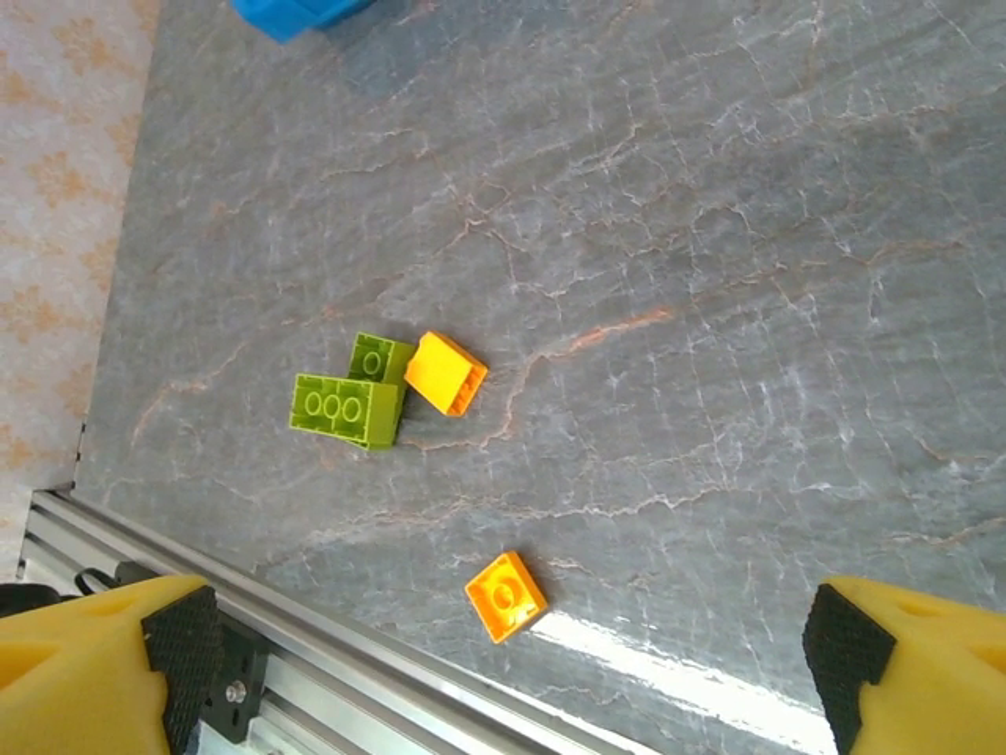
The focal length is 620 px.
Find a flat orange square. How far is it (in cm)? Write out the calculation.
Location: (508, 596)
Endpoints: (487, 567), (524, 627)
Size in pixels = √((524 - 487)² + (627 - 567)²) = 70 px
Real size ≈ 3.4 cm
Depth = focal length × real size / size in pixels = 620 × 3.4 / 70 = 30.1 cm
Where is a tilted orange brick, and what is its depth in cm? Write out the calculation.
Location: (445, 373)
Endpoints: (415, 353), (474, 397)
Size in pixels = √((474 - 415)² + (397 - 353)²) = 74 px
Real size ≈ 4.2 cm
Depth = focal length × real size / size in pixels = 620 × 4.2 / 74 = 35.2 cm
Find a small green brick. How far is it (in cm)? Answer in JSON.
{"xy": [374, 356], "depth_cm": 35.8}
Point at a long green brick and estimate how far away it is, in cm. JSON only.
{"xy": [345, 408], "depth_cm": 33.1}
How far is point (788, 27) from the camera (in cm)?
26.9
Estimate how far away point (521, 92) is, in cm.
34.7
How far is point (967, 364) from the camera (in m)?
0.22
